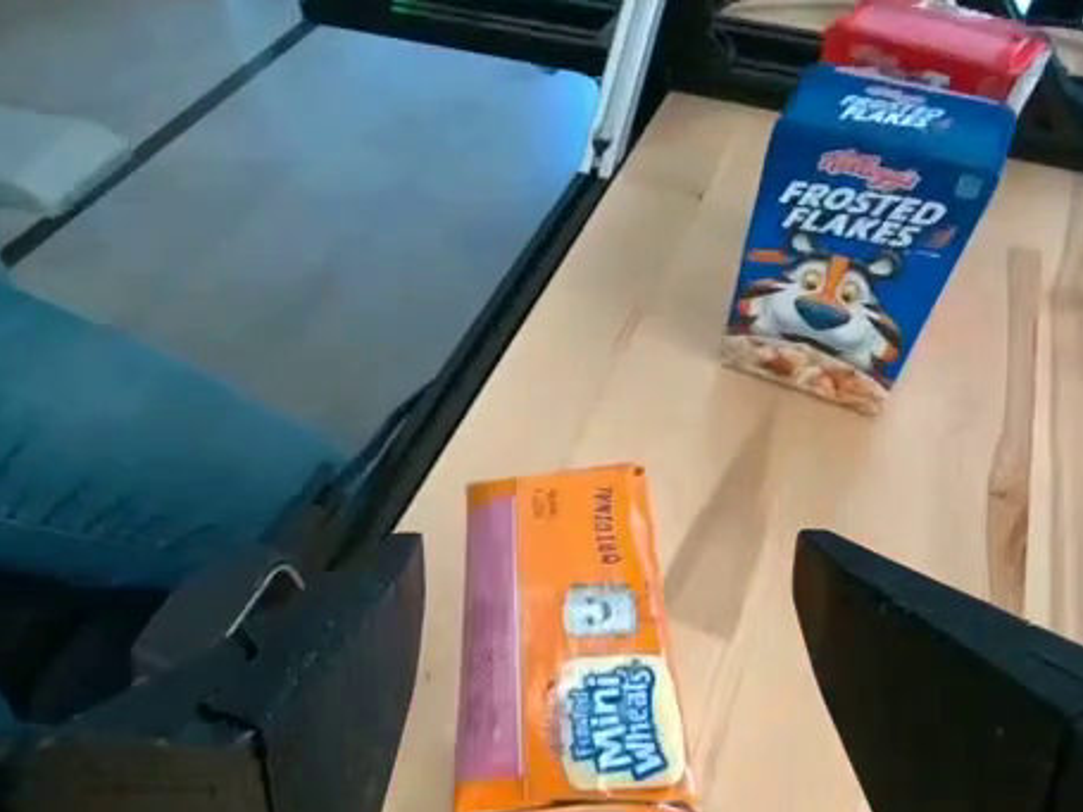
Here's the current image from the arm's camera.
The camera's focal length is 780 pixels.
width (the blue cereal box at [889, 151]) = 7.2 centimeters
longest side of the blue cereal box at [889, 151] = 12.7 centimeters
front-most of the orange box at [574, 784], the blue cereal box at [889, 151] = the orange box
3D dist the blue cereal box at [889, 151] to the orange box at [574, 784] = 22.3 centimeters
